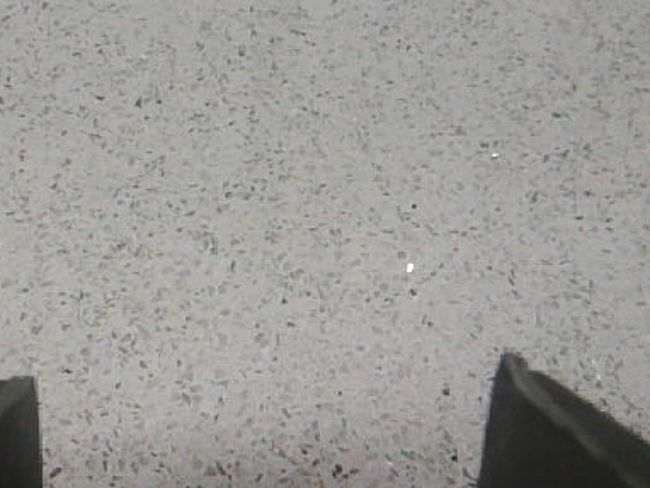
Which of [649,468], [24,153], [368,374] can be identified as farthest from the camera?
[24,153]

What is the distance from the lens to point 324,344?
0.25 m

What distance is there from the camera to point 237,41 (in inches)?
12.17

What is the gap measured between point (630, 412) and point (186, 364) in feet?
0.43

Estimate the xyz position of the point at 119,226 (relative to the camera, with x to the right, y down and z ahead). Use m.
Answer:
(-0.066, -0.005, 0.264)

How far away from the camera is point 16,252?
10.04 inches

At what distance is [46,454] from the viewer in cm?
22.6

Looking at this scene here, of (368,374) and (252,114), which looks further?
(252,114)

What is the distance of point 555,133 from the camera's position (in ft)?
1.00

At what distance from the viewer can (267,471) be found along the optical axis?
0.23 m

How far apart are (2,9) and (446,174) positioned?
0.571 ft

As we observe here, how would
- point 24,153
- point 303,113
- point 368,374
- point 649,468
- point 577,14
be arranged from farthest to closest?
point 577,14 > point 303,113 > point 24,153 > point 368,374 > point 649,468

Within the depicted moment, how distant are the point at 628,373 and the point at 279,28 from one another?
0.560ft

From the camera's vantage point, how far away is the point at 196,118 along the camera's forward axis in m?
0.29

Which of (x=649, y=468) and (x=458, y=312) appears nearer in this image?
(x=649, y=468)

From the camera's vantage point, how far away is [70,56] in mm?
296

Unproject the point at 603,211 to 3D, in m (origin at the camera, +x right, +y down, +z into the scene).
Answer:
(0.093, -0.011, 0.290)

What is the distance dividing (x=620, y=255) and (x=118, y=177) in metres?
0.17

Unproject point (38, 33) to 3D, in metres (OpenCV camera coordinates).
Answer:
(-0.105, -0.078, 0.300)

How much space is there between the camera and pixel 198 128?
0.942 ft

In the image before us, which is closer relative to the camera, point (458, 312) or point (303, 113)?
point (458, 312)

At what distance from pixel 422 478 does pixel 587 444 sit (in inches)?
5.86

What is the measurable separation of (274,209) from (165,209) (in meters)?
0.04
